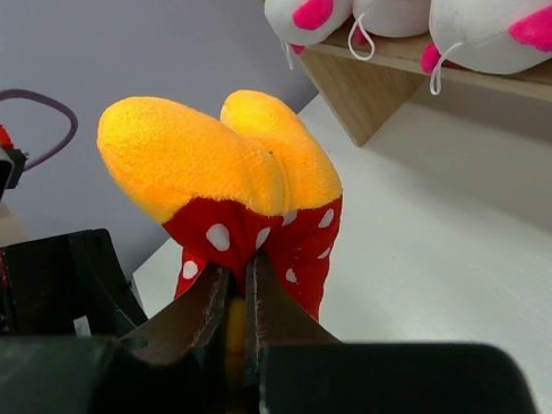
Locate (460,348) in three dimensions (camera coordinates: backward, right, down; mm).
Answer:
(-34, 14, 11)

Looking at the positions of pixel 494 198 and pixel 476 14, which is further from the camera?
pixel 494 198

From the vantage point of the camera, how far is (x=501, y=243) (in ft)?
1.545

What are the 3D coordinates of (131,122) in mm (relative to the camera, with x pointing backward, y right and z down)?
(-123, -40, -24)

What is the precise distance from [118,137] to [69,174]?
0.690 metres

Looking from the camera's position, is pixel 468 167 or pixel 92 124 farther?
pixel 92 124

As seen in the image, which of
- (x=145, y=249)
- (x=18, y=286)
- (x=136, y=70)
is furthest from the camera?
(x=145, y=249)

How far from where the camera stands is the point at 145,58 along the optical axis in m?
0.707

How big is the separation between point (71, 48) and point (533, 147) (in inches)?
25.25

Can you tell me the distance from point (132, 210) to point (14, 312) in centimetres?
61.3

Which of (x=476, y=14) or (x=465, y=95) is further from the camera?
(x=465, y=95)

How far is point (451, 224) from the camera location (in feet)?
1.695

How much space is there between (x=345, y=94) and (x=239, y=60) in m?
0.242

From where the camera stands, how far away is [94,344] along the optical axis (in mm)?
34

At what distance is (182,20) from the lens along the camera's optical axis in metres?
0.707

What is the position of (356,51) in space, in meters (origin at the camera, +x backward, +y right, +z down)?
(-0.431, 0.078, -0.150)

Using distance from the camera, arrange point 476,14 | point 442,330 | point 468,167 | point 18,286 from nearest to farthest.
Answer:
point 18,286, point 476,14, point 442,330, point 468,167

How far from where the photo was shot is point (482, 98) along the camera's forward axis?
603 mm

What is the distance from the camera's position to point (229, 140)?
130mm

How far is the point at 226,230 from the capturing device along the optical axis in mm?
125

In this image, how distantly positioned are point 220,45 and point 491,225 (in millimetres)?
511

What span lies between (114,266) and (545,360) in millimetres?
362

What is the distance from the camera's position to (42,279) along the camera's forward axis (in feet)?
0.777
